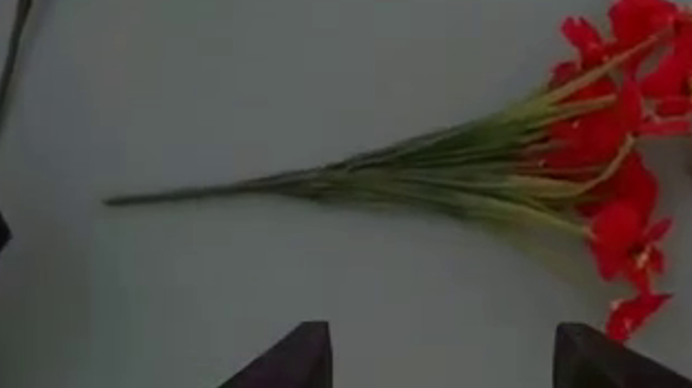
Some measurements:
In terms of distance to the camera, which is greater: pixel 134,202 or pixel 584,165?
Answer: pixel 134,202
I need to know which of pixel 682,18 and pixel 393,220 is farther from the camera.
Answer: pixel 393,220
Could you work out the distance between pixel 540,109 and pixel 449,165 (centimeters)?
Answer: 5 centimetres
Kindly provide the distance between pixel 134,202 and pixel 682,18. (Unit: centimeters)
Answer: 28 centimetres
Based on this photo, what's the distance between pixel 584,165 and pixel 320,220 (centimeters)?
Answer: 13 centimetres
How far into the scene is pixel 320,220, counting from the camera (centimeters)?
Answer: 35 centimetres
